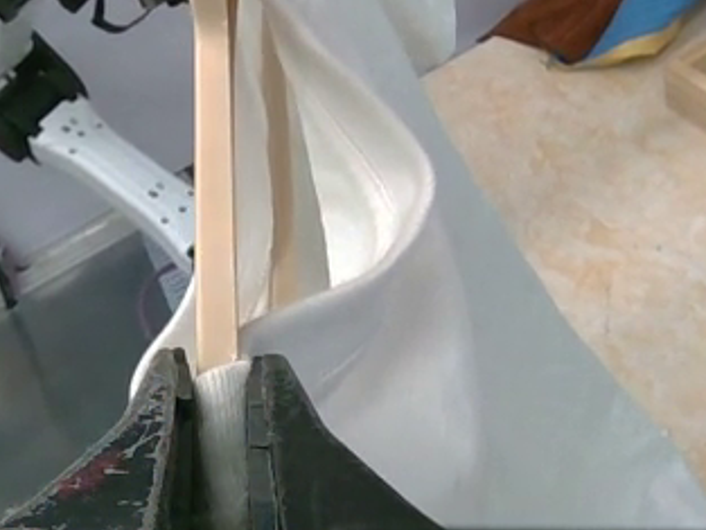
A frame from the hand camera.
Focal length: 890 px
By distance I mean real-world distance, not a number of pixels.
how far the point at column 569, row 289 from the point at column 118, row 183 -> Best guess: 40.1 centimetres.
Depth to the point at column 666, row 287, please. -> Depth: 76.3 centimetres.
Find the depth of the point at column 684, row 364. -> Roughly 71.3 centimetres.
